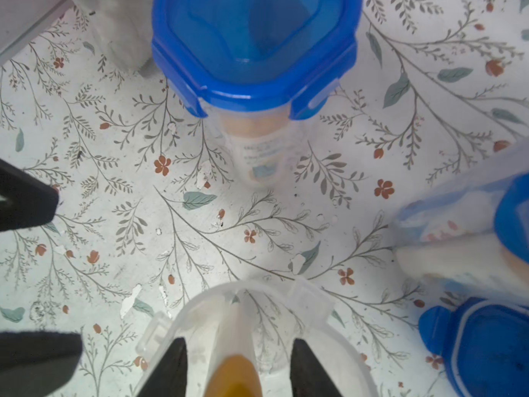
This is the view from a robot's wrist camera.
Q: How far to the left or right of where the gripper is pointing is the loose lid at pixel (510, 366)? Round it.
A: Right: 20 cm
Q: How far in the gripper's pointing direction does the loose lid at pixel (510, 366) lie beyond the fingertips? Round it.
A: 6 cm
